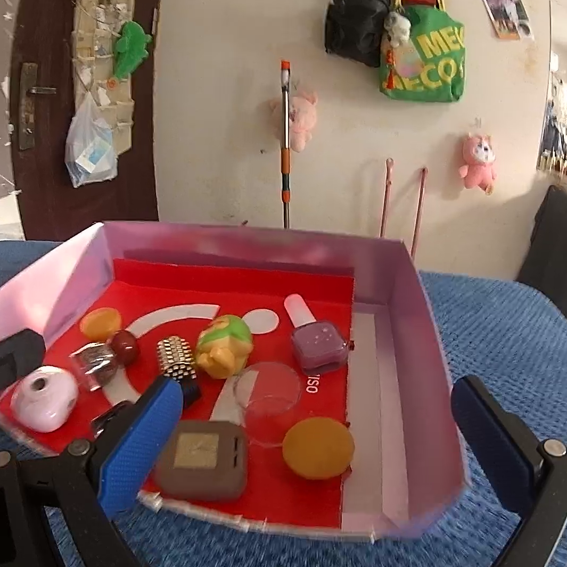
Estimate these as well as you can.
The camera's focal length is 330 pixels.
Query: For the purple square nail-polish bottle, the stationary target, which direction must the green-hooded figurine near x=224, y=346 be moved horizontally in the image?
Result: right
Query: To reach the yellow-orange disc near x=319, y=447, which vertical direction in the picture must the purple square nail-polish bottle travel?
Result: down
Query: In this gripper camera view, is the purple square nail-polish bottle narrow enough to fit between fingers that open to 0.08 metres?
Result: yes
